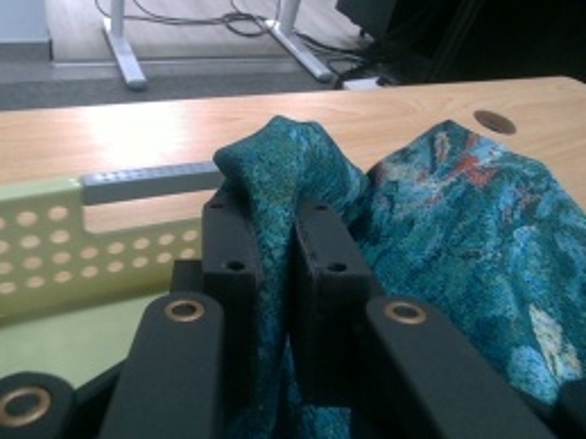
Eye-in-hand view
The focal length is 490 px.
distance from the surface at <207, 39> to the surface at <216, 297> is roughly 81.8 inches
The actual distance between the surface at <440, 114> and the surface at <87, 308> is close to 17.6 inches.
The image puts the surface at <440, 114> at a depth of 22.7 inches.
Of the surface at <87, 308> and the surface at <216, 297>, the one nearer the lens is the surface at <216, 297>.
